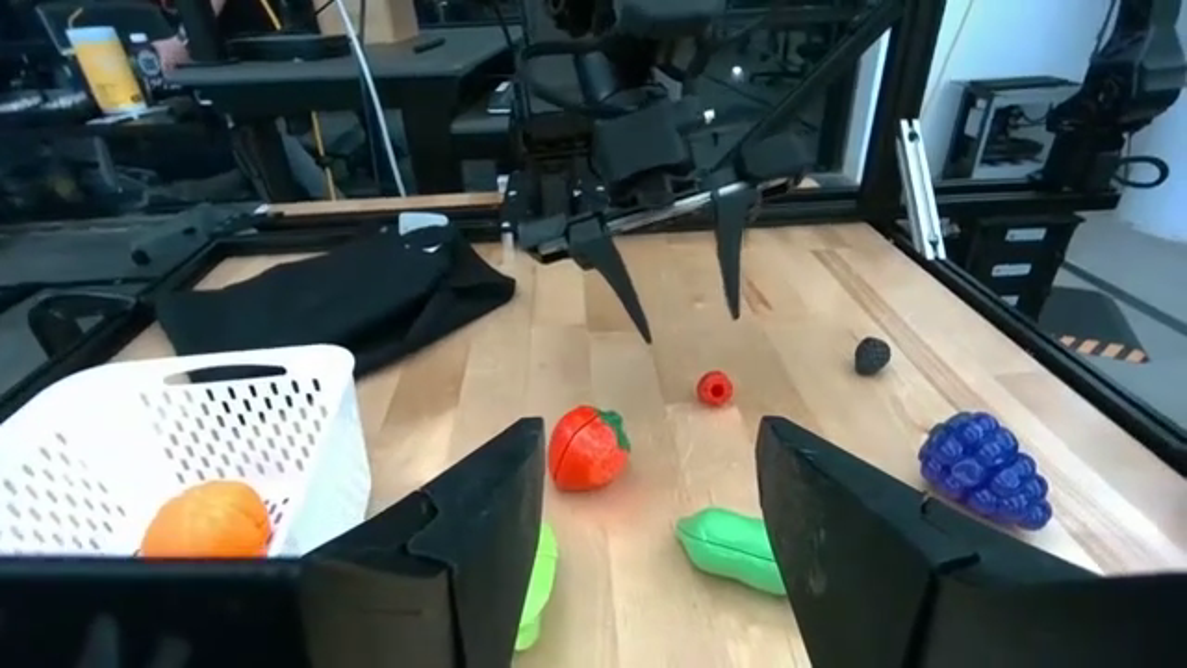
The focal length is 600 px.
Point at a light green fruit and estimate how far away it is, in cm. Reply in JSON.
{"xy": [724, 539], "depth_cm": 27.9}
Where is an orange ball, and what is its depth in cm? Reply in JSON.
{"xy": [212, 526], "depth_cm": 27.2}
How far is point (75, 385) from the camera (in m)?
0.30
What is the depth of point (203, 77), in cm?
91.8
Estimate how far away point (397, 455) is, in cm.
37.1
